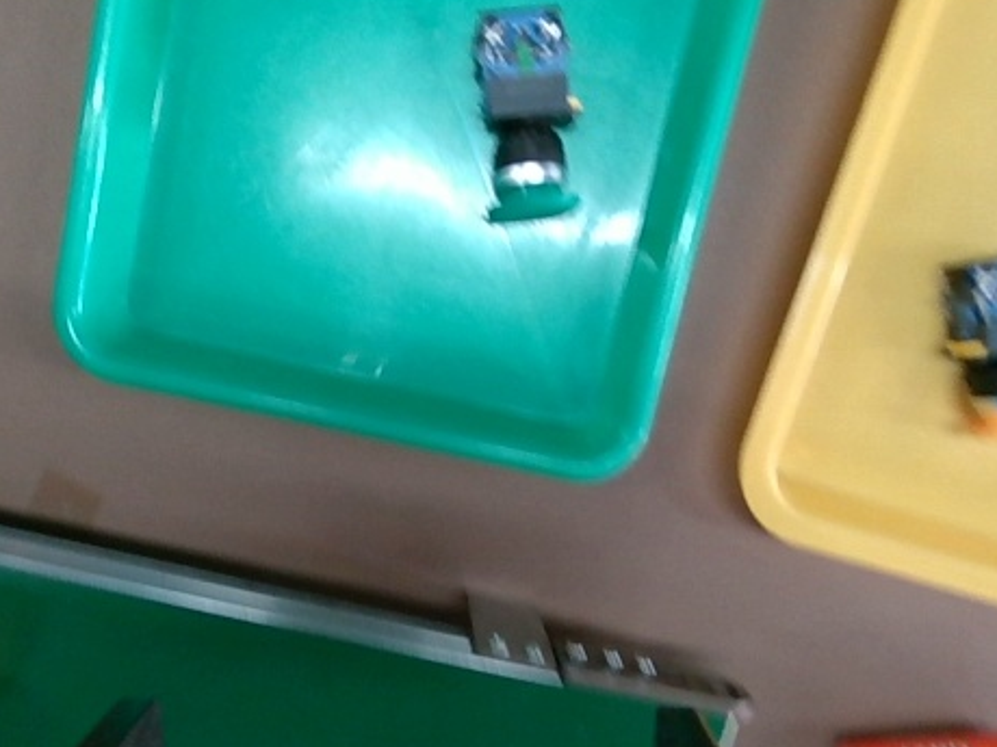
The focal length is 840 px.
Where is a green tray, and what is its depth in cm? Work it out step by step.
Location: (285, 250)
Endpoints: (84, 98), (710, 192)
Size in pixels = √((710 - 84)² + (192 - 98)²) = 633 px
Actual size ≈ 25.3 cm
Distance = focal length × actual size / size in pixels = 840 × 25.3 / 633 = 33.6 cm
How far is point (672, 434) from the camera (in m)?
0.38
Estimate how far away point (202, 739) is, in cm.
32.6
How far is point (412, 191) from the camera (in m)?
0.36
